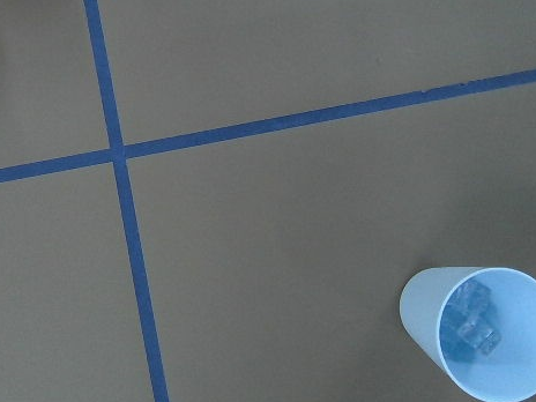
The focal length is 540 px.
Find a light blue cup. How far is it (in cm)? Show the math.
Position in the image: (423, 321)
Edge pixels: (440, 369), (534, 279)
Size in pixels = sqrt((534 - 440)^2 + (369 - 279)^2) = 130 px
Actual size ≈ 7.7 cm
Distance = focal length * actual size / size in pixels = 540 * 7.7 / 130 = 32.0 cm
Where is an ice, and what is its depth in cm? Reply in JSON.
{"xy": [474, 324], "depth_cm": 37.1}
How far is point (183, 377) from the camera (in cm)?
38.3
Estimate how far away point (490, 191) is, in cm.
40.2
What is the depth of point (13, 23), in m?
0.400
